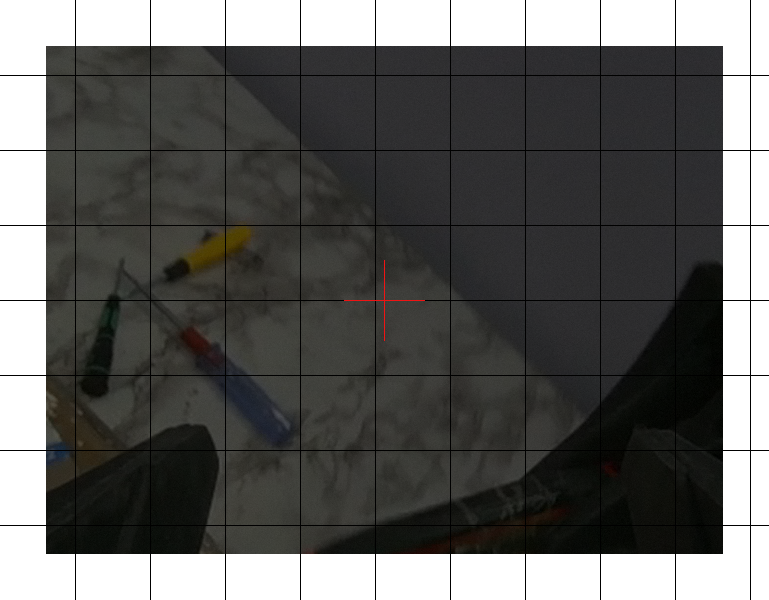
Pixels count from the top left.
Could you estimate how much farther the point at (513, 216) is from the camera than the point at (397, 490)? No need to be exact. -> about 21 centimeters
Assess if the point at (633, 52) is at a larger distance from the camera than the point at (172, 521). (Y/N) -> Y
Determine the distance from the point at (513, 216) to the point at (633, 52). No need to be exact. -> about 21 centimeters
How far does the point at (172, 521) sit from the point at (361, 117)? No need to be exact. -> about 83 centimeters
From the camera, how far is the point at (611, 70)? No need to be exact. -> about 75 centimeters
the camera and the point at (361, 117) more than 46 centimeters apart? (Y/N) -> Y
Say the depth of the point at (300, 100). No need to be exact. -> about 96 centimeters
